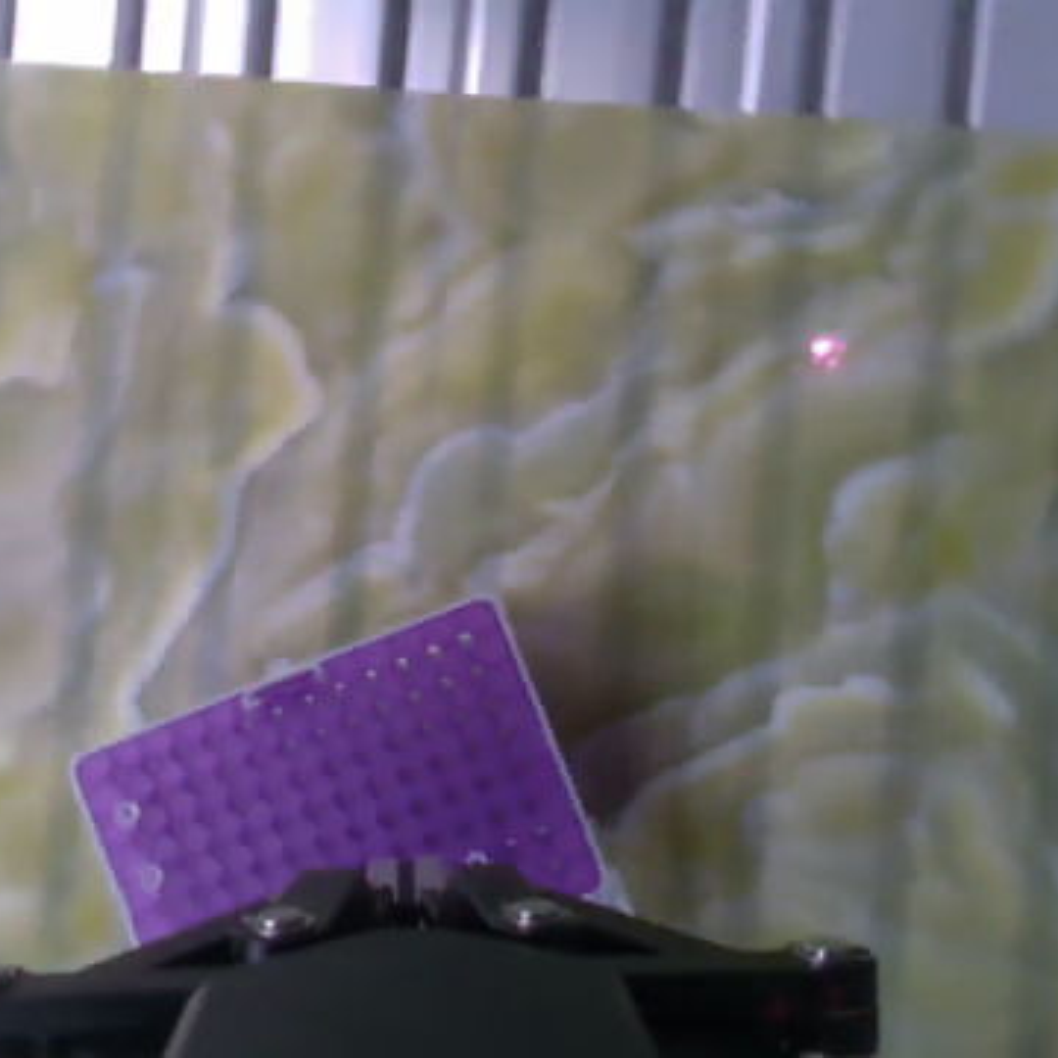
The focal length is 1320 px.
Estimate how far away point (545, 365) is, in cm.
38.1
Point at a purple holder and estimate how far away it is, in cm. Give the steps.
Position in the image: (380, 753)
Opposite edges: (125, 906), (549, 740)
Size in pixels = √((549 - 125)² + (906 - 740)²) = 455 px
Actual size ≈ 11.8 cm
Depth = focal length × actual size / size in pixels = 1320 × 11.8 / 455 = 34.2 cm
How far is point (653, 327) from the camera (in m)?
0.378
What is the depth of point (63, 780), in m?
0.394
